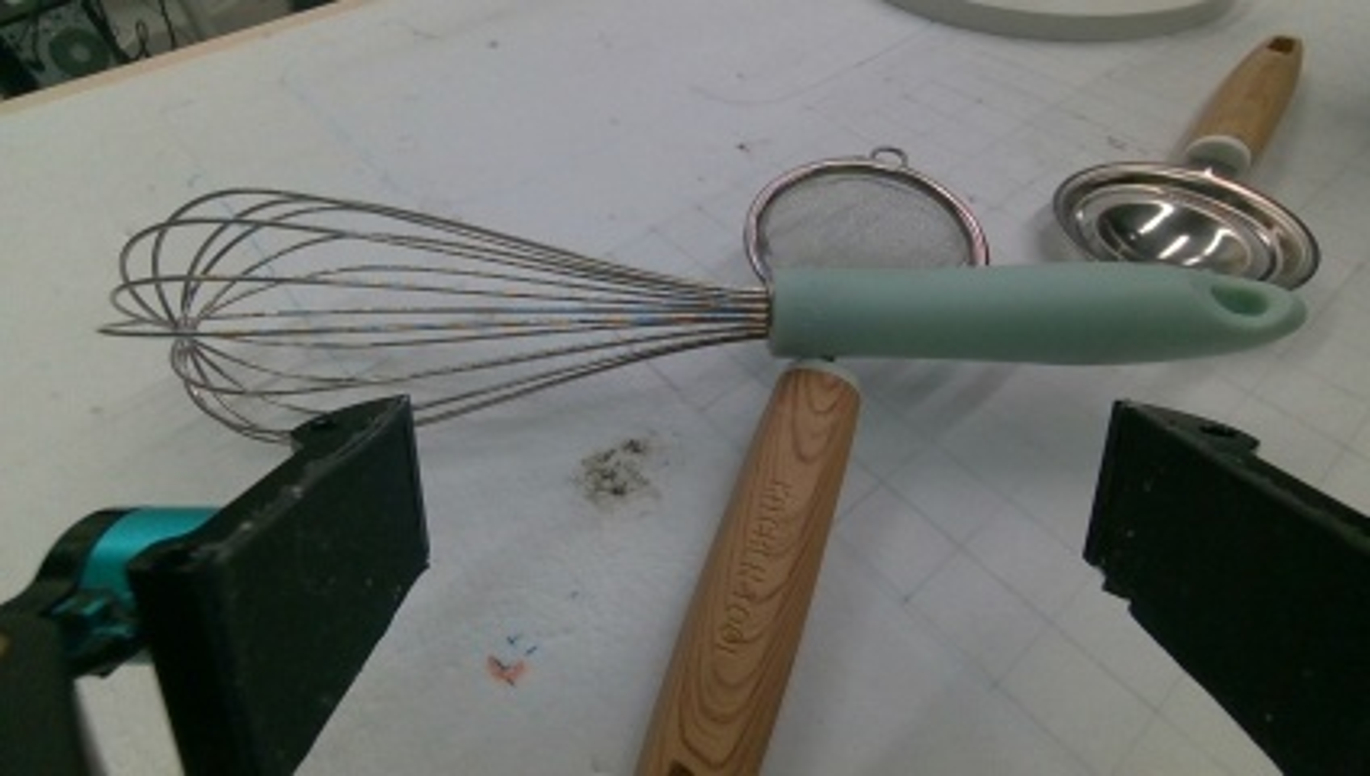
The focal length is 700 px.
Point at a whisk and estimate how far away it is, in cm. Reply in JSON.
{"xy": [324, 302], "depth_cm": 22.8}
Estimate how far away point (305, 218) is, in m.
0.257
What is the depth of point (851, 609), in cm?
15.7
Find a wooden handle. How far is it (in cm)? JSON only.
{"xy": [722, 693], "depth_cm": 12.9}
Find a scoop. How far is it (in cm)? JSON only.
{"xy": [1145, 215], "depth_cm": 22.8}
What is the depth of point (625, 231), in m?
0.247
